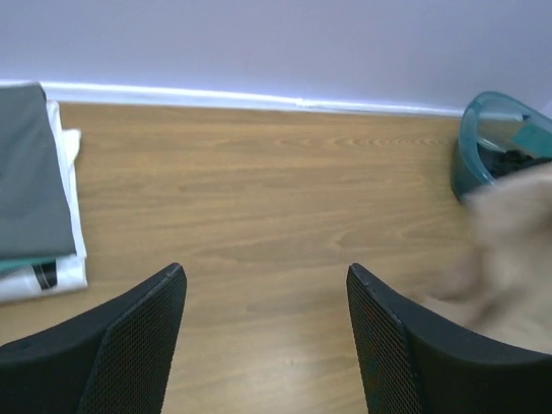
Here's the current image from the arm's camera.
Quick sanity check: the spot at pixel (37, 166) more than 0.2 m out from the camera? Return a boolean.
True
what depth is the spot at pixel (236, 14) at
About 51.3 cm.
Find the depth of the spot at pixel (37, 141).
About 38.7 cm.
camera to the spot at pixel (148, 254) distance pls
About 44.8 cm.
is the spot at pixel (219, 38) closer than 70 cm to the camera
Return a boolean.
True
